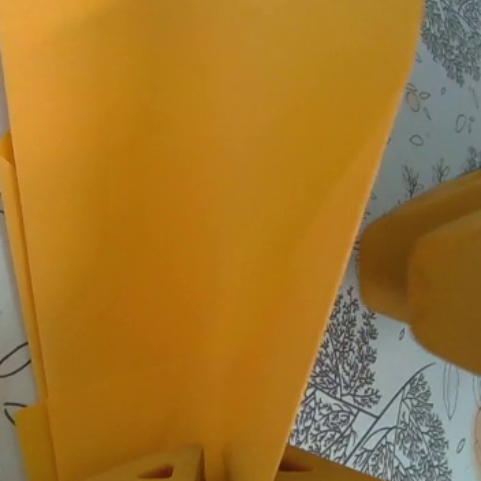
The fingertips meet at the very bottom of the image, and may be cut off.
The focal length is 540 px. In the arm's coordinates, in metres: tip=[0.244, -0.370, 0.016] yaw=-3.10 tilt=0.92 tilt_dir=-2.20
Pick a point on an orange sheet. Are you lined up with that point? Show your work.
Orange sheet: at (205, 88)
Going straight down, the gripper lands at: (223, 466)
Offset right in the image ≈ -0.003 m
Offset up in the image ≈ 0.072 m
Image right, in the arm's axes = (cos(yaw), sin(yaw)) = (cos(-3.10), sin(-3.10)) = (-0.999, -0.042)
Image up, in the arm's axes = (-sin(yaw), cos(yaw)) = (0.042, -0.999)
Move = offset right × image right + offset up × image up = -0.003 × (-0.999, -0.042) + 0.072 × (0.042, -0.999) = (0.006, -0.072) m
Target = tip + move = (0.244, -0.370) + (0.006, -0.072) = (0.250, -0.442) m
Distance to move = √(0.006² + (-0.072)²) = 0.072 m
Lined up (within 0.02 m)? 0.072 ≥ 0.02, so no
